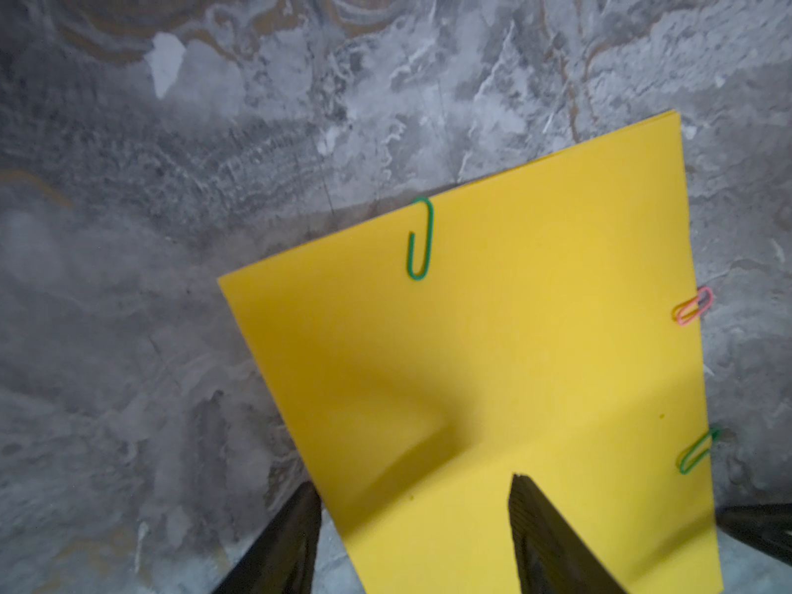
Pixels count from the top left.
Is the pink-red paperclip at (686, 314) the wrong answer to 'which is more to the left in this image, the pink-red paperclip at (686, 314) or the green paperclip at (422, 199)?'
yes
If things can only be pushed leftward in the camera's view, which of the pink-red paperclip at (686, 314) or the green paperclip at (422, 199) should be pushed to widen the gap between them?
the green paperclip
